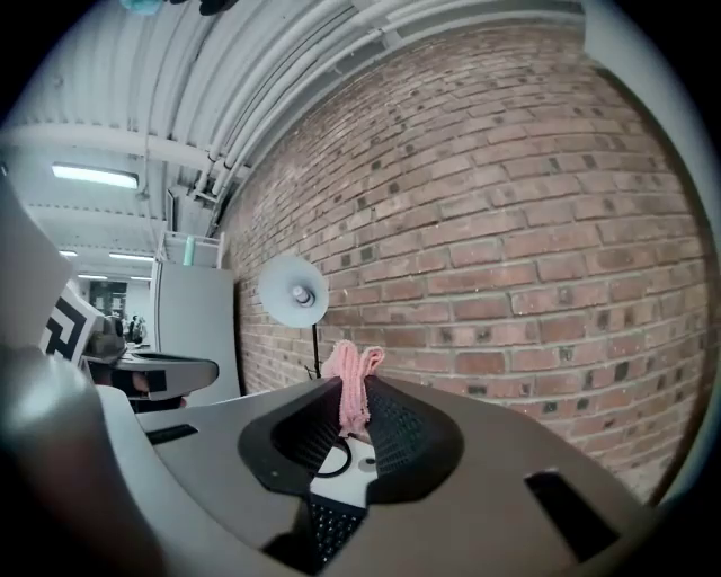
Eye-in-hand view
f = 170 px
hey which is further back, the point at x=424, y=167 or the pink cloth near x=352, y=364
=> I think the point at x=424, y=167.
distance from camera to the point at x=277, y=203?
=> The depth is 85.6 centimeters.
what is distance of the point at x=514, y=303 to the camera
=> Around 27.5 centimeters.
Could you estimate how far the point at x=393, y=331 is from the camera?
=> It's 43.1 centimeters away.
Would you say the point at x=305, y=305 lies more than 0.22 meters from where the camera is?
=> yep
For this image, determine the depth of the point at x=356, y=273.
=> Approximately 50.9 centimeters.
